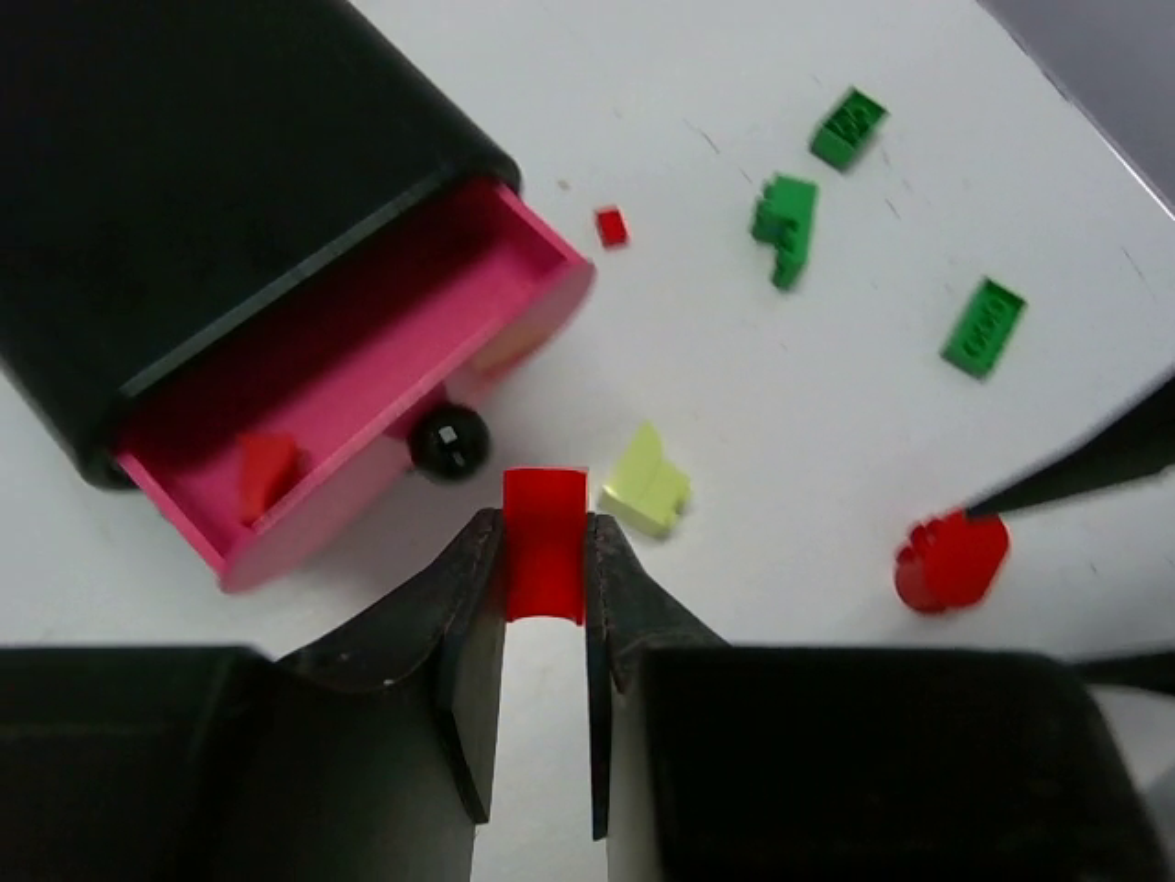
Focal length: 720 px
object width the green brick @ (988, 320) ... 3 cm.
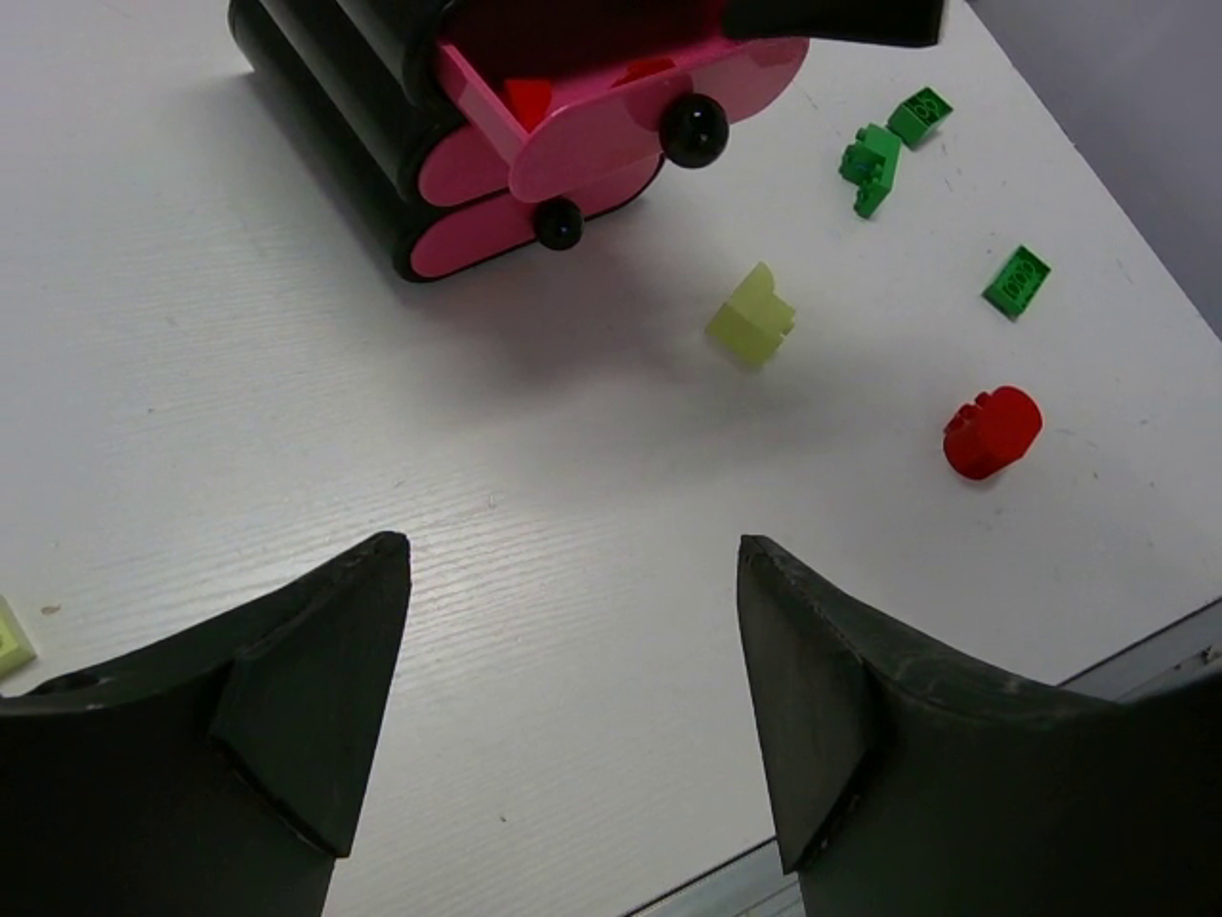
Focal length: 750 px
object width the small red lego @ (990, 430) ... 4 cm.
